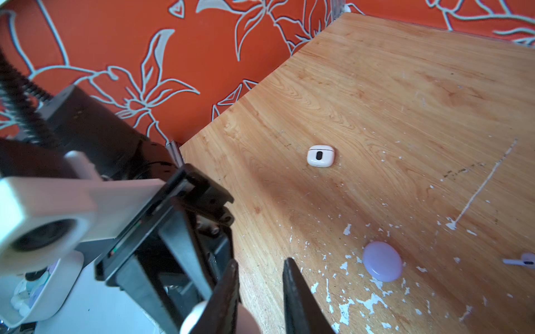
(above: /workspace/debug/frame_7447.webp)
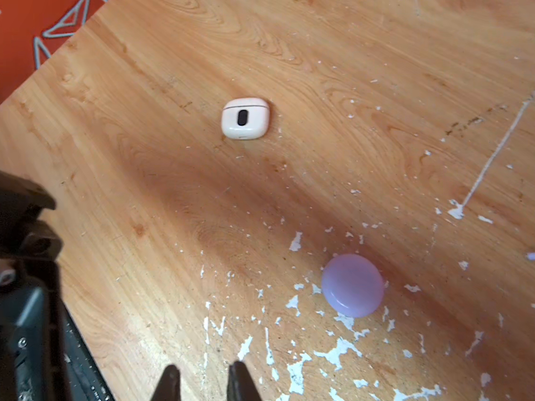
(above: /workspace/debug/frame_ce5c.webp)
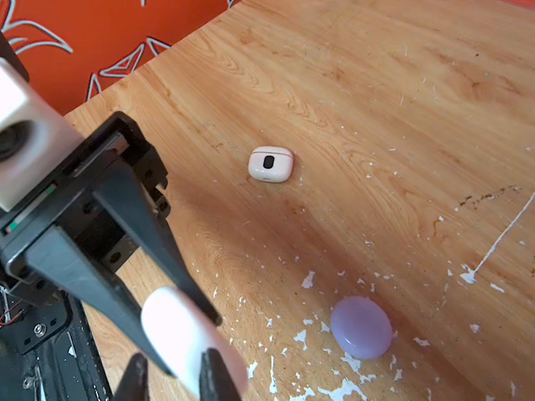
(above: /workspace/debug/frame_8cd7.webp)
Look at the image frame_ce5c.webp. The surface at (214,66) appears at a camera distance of 41.4 centimeters.
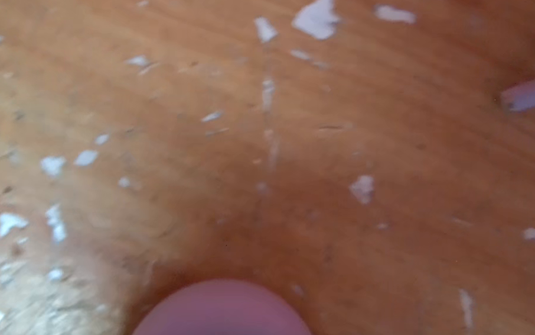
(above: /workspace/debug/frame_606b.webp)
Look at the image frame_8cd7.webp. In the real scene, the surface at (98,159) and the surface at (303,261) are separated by 28.5 centimeters, point to point.
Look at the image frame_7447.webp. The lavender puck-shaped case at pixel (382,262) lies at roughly 26.6 centimeters from the camera.
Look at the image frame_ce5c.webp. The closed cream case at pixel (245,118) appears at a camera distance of 35.4 centimeters.
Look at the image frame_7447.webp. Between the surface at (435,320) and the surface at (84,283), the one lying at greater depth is the surface at (84,283).
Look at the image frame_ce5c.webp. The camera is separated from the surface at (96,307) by 32.1 centimeters.
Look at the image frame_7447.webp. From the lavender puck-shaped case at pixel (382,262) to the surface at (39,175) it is 35.0 centimeters.
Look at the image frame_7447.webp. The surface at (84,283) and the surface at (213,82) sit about 61.7 centimeters from each other.
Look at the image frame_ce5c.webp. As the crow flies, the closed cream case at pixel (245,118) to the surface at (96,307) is 25.6 centimeters.
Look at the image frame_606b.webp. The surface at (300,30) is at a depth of 10.1 centimeters.
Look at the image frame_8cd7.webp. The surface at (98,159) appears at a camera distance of 15.1 centimeters.
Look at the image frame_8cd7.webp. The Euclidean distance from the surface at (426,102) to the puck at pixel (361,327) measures 29.8 centimeters.
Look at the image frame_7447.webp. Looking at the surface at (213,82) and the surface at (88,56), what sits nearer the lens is the surface at (88,56).
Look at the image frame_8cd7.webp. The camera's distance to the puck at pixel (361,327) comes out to 34.6 centimeters.
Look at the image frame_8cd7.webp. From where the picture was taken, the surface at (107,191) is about 14.5 centimeters away.
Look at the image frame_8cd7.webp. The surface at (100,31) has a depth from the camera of 57.2 centimeters.
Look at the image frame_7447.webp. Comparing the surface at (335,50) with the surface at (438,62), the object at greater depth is the surface at (335,50).
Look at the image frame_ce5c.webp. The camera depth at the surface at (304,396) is 28.3 centimeters.
